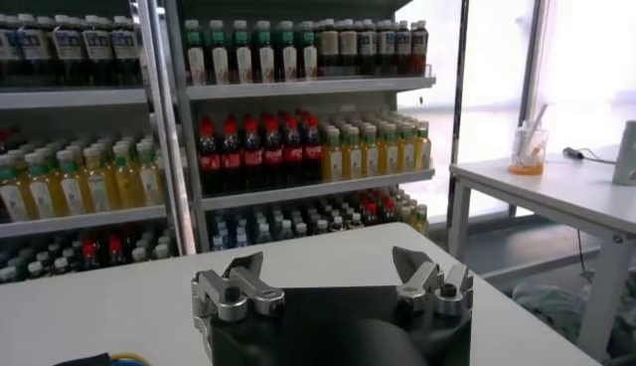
<question>Which is farther out, the surface at (503,123) or the surface at (23,86)?
(1) the surface at (23,86)
(2) the surface at (503,123)</question>
<answer>2</answer>
<question>What is the distance between the camera and the surface at (291,99)?
(1) 39.5 inches
(2) 27.5 inches
(3) 56.8 inches
(4) 81.7 inches</question>
<answer>3</answer>
<question>The surface at (293,164) is less than 30 inches from camera, true?
(1) Yes
(2) No</question>
<answer>2</answer>
<question>What's the distance from my viewpoint to the surface at (531,243)?
(1) 159.5 inches
(2) 85.6 inches</question>
<answer>2</answer>
<question>Taking depth into account, what's the distance between the surface at (291,99) and the surface at (293,164)?
(1) 8.5 inches
(2) 4.4 inches
(3) 16.3 inches
(4) 2.3 inches</question>
<answer>3</answer>
<question>From the camera, how far is the surface at (495,351)?
(1) 6.6 inches
(2) 14.4 inches</question>
<answer>2</answer>
<question>depth from camera for the surface at (147,289)
(1) 35.1 inches
(2) 10.8 inches
(3) 19.5 inches</question>
<answer>3</answer>
<question>The surface at (495,351) from the surface at (147,289), distance?
(1) 10.3 inches
(2) 18.8 inches</question>
<answer>2</answer>
